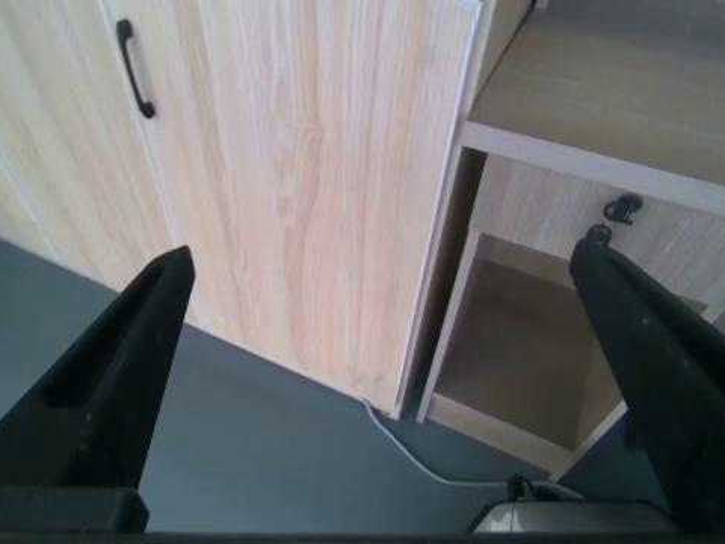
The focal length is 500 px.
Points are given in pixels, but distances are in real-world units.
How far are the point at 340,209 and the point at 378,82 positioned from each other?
7.51 inches

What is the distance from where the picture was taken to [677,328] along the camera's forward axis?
0.327ft

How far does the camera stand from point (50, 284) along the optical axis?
48.50 inches

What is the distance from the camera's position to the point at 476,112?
0.53 meters

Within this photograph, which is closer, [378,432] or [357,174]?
[357,174]

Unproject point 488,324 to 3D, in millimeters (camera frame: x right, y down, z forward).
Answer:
(271, 115, 1077)

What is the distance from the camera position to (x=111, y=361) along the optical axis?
0.09 m

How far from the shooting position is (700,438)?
0.281ft

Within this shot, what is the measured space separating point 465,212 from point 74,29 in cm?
57.6

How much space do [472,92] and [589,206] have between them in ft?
0.57

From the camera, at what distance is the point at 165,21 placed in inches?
22.26

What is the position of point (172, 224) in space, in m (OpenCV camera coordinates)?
(-0.334, -0.082, 0.847)

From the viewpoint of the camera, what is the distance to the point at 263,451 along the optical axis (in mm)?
1011

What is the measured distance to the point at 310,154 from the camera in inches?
24.51

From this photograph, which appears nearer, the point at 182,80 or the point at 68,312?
the point at 182,80

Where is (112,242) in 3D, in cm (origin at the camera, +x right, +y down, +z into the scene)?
(-51.3, -5.9, 97.9)

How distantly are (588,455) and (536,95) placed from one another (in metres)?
0.81

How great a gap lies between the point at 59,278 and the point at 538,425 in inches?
47.29

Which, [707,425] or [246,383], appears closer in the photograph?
[707,425]

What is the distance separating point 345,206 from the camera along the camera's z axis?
659mm

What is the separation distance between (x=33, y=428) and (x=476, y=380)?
98.4cm

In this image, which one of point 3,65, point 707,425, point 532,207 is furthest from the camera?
point 3,65

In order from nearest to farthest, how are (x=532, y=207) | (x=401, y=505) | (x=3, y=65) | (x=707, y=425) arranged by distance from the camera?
1. (x=707, y=425)
2. (x=532, y=207)
3. (x=3, y=65)
4. (x=401, y=505)
